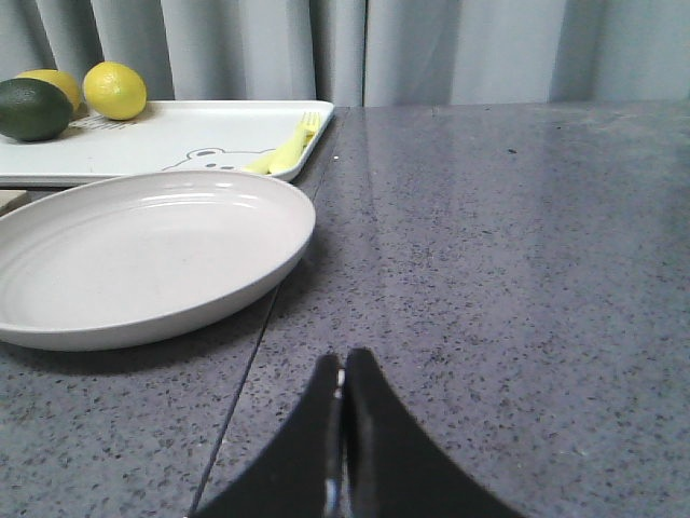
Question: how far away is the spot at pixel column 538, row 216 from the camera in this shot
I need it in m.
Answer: It's 0.363 metres away.

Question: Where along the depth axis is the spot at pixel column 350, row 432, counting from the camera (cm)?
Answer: Depth: 8.7 centimetres.

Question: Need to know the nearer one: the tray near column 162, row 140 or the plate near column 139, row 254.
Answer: The plate.

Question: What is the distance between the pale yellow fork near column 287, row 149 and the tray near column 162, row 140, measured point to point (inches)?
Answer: Roughly 6.4 inches in a straight line.

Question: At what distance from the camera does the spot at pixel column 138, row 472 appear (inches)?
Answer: Roughly 7.4 inches.

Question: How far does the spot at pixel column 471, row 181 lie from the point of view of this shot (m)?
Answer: I'd say 0.427 metres.

